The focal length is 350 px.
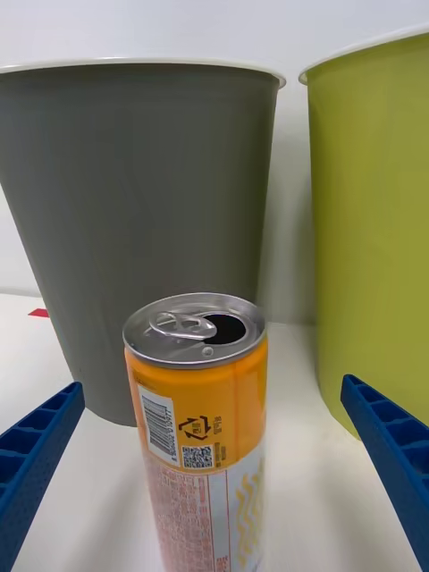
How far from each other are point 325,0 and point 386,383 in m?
0.295

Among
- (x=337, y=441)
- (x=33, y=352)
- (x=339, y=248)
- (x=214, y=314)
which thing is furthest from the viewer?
(x=33, y=352)

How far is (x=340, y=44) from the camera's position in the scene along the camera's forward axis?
286 mm

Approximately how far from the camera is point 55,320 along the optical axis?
0.249 m

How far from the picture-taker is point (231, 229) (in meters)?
0.216

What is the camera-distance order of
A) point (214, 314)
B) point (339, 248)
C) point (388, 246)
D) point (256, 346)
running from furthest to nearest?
point (339, 248) → point (388, 246) → point (214, 314) → point (256, 346)

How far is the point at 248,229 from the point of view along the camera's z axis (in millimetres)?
231

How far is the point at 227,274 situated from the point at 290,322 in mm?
193

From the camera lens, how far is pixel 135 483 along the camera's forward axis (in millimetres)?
220

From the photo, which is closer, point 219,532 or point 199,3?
point 219,532

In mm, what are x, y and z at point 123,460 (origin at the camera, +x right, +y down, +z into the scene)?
(-61, 118, 237)

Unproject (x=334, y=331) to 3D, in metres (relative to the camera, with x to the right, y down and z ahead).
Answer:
(0.081, 0.030, 0.234)

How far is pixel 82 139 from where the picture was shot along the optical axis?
0.163m

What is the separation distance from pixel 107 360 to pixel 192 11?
306 millimetres

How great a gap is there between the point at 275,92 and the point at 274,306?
0.237m

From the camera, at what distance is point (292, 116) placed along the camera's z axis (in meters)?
0.317

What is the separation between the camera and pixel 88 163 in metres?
0.169

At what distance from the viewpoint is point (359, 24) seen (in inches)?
10.91

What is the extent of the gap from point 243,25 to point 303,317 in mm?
288

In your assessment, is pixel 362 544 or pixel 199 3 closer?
pixel 362 544

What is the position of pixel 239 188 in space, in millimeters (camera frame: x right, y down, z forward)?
(16, -58, 207)

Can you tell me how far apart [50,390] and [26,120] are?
231mm

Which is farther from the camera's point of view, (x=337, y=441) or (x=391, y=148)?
(x=337, y=441)
